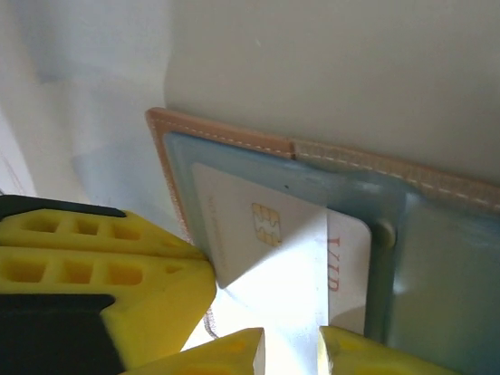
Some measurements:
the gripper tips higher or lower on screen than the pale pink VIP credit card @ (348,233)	lower
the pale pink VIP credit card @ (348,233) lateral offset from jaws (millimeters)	right by 11
